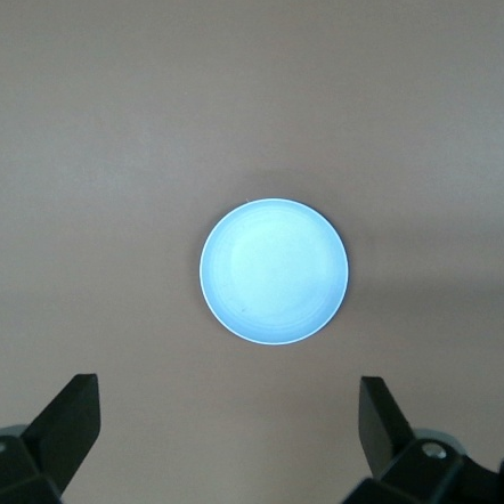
**Planning a pinch grasp on the blue plate at (274, 273): how wide is it? (in cm) Digits only.**
19.8

**How far off is the blue plate at (274, 273) from whoever took this picture? (in cm) Digits only.**
61.0

